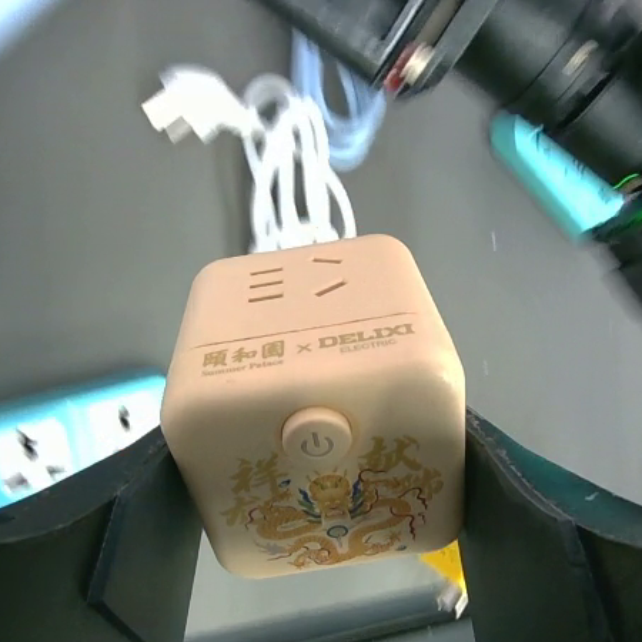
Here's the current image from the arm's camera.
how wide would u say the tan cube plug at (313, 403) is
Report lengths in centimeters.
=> 5.5 cm
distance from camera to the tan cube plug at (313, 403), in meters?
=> 0.098 m
